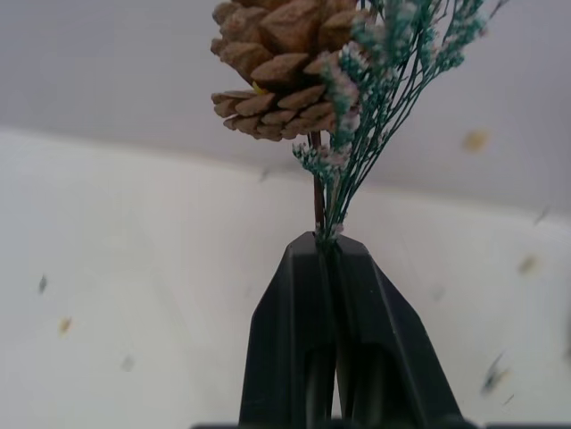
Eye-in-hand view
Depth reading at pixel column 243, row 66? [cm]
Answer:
8.8
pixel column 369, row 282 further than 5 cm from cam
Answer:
Yes.
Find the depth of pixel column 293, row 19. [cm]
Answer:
8.1
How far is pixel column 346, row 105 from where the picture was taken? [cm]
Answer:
7.9
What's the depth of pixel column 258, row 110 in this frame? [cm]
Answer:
9.0
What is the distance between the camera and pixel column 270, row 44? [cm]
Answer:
8.5
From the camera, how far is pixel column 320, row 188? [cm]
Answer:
9.3
